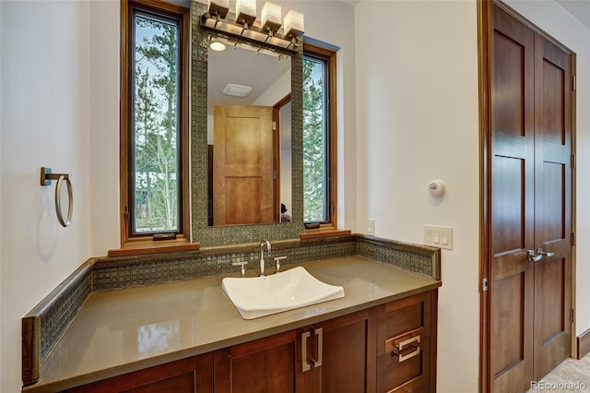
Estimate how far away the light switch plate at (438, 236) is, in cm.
150.2
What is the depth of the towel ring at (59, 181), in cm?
84.8
